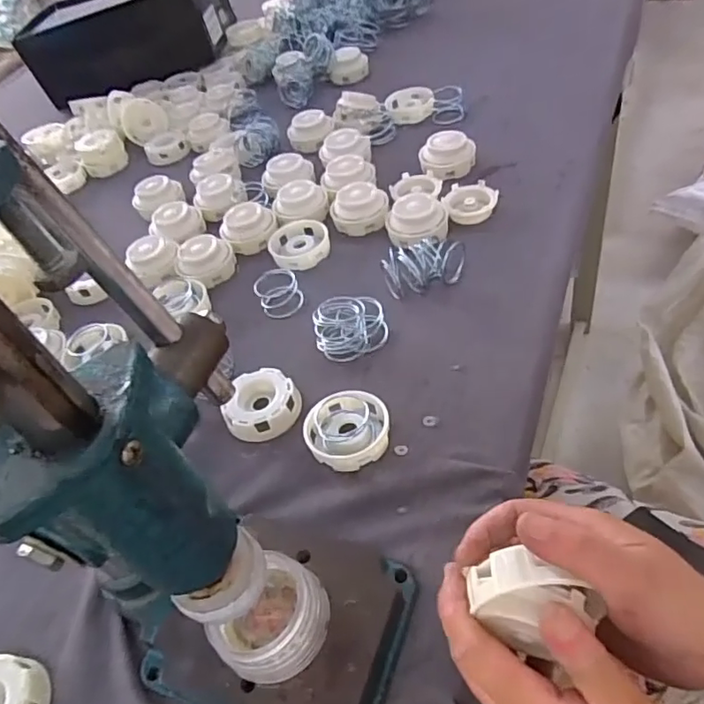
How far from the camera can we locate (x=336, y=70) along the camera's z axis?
3.011 feet

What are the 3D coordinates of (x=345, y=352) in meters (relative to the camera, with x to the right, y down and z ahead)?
(-0.005, 0.002, 0.509)

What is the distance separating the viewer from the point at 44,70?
1.044 meters

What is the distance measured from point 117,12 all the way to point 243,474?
895 mm

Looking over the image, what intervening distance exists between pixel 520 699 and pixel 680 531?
0.329 m

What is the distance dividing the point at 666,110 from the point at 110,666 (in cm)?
231.6

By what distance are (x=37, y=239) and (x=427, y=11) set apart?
1116 mm

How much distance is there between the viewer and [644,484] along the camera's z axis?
81.6cm

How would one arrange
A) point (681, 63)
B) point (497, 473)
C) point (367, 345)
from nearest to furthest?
point (497, 473) → point (367, 345) → point (681, 63)

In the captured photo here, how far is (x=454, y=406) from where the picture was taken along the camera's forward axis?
1.483ft

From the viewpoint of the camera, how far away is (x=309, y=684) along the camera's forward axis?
30.4 cm

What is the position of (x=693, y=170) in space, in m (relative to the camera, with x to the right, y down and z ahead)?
(1.111, -0.582, 1.829)

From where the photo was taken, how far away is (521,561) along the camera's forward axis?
0.798 ft

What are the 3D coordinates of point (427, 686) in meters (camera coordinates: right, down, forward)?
(0.044, 0.197, 0.317)

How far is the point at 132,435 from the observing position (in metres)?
0.178

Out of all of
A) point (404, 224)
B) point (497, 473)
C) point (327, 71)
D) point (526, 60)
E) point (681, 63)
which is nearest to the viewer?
point (497, 473)

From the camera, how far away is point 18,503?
0.161m

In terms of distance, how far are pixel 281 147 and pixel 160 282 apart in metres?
0.307

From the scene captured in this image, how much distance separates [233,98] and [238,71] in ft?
0.427

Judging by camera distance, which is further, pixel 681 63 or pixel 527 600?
pixel 681 63

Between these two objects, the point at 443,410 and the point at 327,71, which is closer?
the point at 443,410

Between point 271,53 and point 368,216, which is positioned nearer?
point 368,216

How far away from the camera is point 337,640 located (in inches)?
12.44
